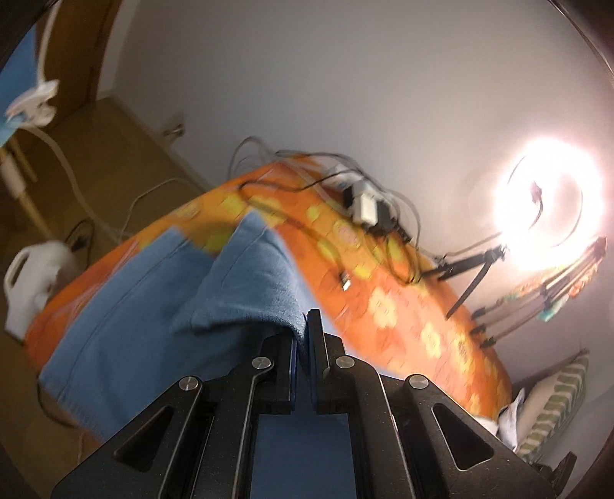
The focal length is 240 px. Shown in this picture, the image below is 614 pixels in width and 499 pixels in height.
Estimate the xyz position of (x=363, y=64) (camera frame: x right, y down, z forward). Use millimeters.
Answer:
(124, -392, 358)

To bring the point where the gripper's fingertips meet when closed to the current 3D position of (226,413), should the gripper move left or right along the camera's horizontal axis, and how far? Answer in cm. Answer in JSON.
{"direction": "left", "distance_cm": 2.1}

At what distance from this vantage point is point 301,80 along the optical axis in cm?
43.3

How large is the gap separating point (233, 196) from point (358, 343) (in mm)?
270

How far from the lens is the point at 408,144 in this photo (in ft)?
1.376

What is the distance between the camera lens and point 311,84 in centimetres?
43.0

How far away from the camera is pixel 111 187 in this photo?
540mm

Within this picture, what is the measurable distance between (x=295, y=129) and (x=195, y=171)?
42.3 centimetres

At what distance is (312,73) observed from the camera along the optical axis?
413 mm

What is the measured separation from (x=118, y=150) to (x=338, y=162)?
0.789 meters

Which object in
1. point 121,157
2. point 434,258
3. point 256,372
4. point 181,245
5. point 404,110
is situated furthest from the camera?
point 121,157

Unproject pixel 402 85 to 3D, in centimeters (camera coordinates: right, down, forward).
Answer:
(19.9, -33.8, 35.1)

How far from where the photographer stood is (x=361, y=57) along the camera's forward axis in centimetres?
34.9

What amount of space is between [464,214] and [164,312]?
56.3 centimetres

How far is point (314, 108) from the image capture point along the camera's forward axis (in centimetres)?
46.3

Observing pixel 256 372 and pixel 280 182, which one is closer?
pixel 256 372

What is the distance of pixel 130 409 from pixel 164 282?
0.131m

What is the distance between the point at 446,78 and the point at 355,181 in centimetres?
30.2

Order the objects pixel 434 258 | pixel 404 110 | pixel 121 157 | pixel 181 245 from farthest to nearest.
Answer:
pixel 121 157, pixel 434 258, pixel 404 110, pixel 181 245

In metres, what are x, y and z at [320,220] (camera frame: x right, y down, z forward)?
(0.030, -0.059, 0.396)

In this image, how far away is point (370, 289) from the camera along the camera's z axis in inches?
14.05

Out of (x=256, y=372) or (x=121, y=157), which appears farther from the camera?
(x=121, y=157)

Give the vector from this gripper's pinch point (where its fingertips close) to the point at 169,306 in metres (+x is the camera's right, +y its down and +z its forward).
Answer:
(-0.128, 0.015, 0.068)

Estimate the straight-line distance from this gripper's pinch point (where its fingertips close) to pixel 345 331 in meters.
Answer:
0.177

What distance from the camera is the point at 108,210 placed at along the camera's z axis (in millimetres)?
504

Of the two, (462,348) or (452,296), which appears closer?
(462,348)

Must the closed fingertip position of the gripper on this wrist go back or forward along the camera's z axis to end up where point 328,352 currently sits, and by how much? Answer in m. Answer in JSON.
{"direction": "back", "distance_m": 0.046}
